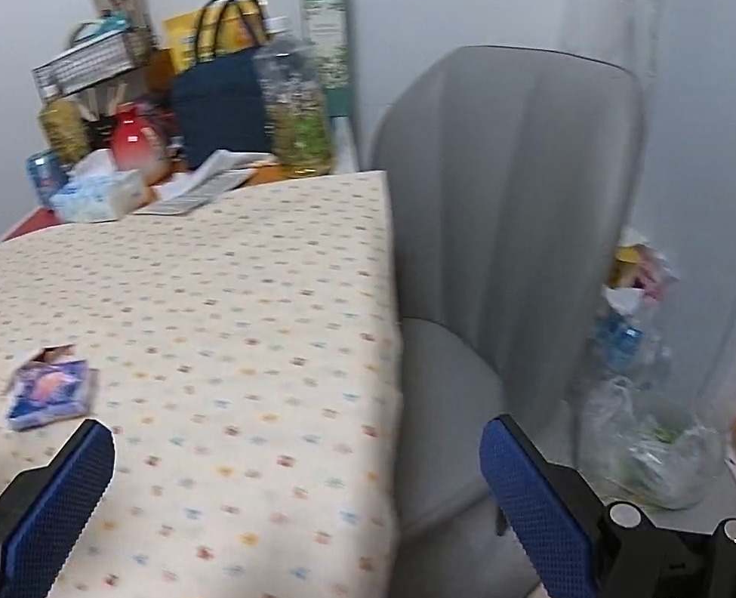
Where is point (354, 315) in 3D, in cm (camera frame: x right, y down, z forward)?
(-1.1, 1.4, 37.0)

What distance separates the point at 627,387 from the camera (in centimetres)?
87.3

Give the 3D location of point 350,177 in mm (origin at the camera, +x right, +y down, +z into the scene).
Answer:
(-20, -156, 585)

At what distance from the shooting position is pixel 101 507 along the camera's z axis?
0.756 feet

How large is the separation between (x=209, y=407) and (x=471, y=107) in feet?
1.87

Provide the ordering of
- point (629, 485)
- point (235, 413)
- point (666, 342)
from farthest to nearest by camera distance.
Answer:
point (666, 342) > point (629, 485) > point (235, 413)

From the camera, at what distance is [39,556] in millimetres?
59

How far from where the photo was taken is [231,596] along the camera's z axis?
18.9 centimetres

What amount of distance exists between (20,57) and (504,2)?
3.944ft

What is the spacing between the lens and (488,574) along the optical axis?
32.18 inches

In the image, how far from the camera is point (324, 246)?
464mm

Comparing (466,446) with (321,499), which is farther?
(466,446)

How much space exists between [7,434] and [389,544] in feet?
0.99

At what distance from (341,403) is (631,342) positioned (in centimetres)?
83.9

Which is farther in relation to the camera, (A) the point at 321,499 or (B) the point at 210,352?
(B) the point at 210,352

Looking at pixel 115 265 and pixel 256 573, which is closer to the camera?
pixel 256 573

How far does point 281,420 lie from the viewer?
0.937 feet

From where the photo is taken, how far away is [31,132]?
942mm

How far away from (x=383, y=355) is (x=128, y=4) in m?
0.93

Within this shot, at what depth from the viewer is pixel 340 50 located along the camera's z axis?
2.791ft

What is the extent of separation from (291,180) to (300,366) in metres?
0.40

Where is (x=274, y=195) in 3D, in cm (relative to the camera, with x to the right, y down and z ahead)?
(-11.8, -13.2, 57.6)

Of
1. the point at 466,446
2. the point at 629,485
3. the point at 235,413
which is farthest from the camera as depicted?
the point at 629,485
